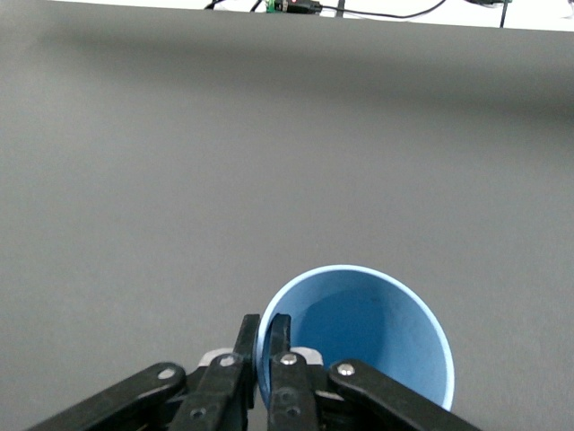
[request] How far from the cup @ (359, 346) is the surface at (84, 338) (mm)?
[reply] 218
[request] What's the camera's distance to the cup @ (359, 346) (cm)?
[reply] 19.0
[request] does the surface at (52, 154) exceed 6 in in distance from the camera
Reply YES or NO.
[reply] YES
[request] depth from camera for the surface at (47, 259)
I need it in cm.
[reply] 31.3
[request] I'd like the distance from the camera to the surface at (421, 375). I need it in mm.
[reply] 149
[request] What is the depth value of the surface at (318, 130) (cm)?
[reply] 39.3
